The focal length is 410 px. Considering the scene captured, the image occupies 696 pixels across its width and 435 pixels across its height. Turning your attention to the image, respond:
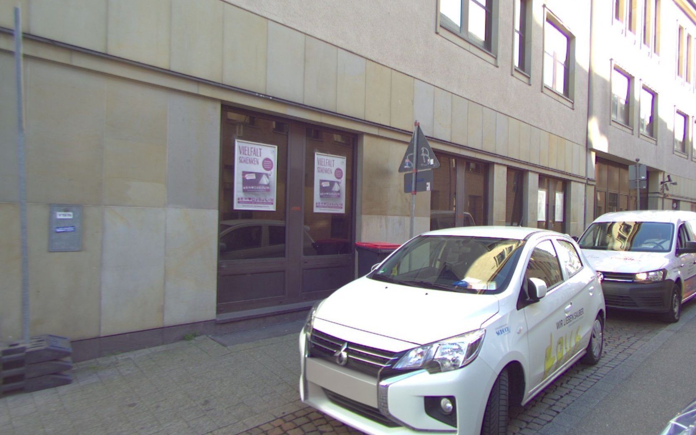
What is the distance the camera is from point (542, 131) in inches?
435

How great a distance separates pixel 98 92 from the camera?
4.14m

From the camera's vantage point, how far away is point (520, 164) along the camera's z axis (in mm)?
10262

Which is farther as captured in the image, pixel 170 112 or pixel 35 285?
pixel 170 112

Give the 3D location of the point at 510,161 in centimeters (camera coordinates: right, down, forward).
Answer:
(393, -131, 985)

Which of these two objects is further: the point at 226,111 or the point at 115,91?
the point at 226,111

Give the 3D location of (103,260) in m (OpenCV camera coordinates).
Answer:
(-2.48, 0.42, 4.19)

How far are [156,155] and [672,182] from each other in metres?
22.8

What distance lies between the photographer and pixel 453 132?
8.25m

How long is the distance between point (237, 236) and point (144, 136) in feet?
5.45

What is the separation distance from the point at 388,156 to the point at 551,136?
22.5ft

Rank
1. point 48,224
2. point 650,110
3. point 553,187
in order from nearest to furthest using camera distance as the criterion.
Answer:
1. point 48,224
2. point 553,187
3. point 650,110

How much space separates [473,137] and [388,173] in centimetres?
283

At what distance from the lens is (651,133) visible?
16.9 metres

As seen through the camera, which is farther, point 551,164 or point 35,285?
point 551,164

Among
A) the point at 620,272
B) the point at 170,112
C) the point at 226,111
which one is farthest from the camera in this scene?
the point at 620,272

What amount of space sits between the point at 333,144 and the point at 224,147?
5.90ft

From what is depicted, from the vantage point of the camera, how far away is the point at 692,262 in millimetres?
6884

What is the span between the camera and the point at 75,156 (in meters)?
4.02

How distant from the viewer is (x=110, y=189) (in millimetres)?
4225

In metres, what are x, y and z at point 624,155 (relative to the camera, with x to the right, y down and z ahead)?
(10.48, -2.25, 15.41)

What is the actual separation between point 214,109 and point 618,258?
6467 millimetres

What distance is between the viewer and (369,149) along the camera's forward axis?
667 cm
